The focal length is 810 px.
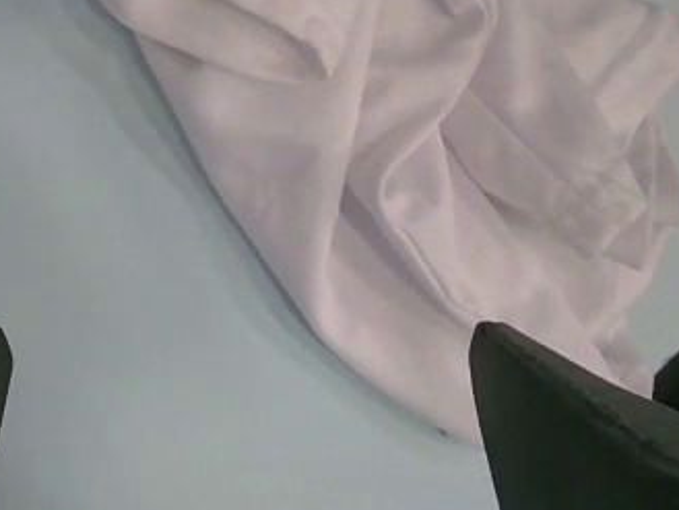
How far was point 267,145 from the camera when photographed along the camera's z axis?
0.893ft

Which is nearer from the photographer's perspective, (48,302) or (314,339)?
(48,302)

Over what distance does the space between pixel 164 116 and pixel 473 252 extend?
0.12 meters

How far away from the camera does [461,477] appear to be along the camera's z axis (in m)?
0.32

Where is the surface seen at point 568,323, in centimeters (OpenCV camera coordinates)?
(8.8, 2.6, 32.4)

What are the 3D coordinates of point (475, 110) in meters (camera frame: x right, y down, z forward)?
(0.048, -0.052, 0.296)

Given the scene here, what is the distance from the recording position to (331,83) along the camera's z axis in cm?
27.4

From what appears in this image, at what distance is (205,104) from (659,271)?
0.20 metres

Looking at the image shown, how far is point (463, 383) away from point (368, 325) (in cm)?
4.6

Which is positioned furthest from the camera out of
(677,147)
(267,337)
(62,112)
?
(677,147)

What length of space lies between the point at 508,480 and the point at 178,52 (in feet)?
0.58

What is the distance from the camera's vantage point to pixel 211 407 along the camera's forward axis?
0.927 ft

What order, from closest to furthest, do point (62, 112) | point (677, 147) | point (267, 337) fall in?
point (62, 112), point (267, 337), point (677, 147)

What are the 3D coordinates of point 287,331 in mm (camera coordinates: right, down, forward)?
(-19, 27, 287)

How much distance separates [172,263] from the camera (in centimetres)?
26.9

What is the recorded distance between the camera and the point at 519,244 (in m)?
0.31

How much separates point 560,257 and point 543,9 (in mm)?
92

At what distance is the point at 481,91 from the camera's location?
29.6 centimetres

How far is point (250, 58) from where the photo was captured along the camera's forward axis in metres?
0.26

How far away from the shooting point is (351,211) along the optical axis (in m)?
0.29

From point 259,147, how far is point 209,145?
1.7 cm

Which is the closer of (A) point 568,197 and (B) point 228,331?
(B) point 228,331

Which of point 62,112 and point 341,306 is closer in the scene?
point 62,112
